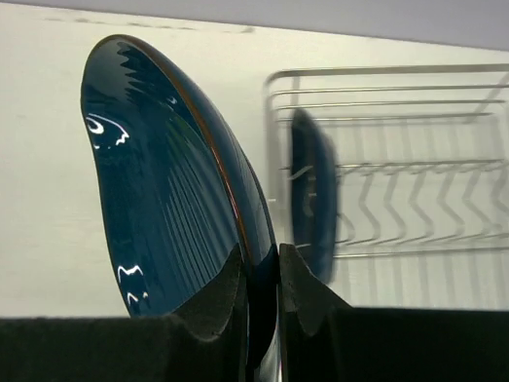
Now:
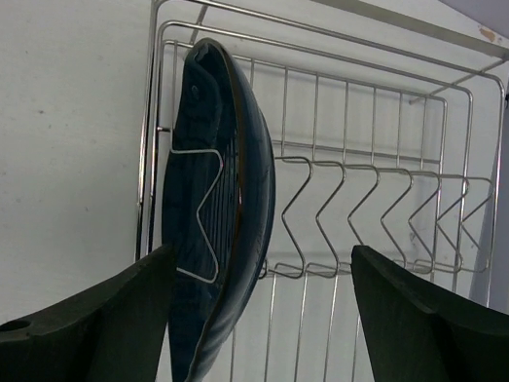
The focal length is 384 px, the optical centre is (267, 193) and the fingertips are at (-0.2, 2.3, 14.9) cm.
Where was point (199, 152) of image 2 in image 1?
[299, 175]
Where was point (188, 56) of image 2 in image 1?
[292, 125]
